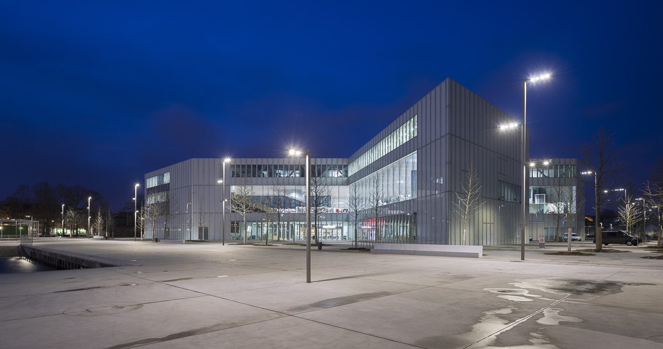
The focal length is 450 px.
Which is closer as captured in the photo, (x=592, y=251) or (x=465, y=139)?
(x=592, y=251)

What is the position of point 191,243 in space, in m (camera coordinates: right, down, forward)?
(-20.26, 9.93, 64.62)

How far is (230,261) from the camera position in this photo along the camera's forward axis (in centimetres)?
2597

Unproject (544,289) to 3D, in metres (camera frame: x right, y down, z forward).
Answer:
(6.36, 3.45, 13.38)

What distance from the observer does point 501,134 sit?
4991 centimetres

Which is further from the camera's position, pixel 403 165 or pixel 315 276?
pixel 403 165

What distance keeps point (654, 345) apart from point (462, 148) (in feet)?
118

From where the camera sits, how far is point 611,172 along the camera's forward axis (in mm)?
34406

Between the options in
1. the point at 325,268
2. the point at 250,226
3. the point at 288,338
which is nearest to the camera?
the point at 288,338

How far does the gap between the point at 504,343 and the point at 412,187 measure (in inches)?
1535

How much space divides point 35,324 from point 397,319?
7.26m

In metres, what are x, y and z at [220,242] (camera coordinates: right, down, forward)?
(-16.14, 9.93, 65.19)

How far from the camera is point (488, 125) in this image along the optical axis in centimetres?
4756

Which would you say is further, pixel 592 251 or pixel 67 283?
pixel 592 251

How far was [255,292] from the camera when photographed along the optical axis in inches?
517

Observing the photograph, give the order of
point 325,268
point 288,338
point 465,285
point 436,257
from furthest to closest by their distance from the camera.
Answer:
1. point 436,257
2. point 325,268
3. point 465,285
4. point 288,338

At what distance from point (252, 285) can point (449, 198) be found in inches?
1109

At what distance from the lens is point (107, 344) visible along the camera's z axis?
741 cm

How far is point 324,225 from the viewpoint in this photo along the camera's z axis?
79312 millimetres

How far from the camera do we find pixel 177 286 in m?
14.8

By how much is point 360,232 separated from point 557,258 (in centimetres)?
4744

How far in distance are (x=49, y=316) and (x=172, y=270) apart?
10.7 meters

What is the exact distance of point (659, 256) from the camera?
91.4ft
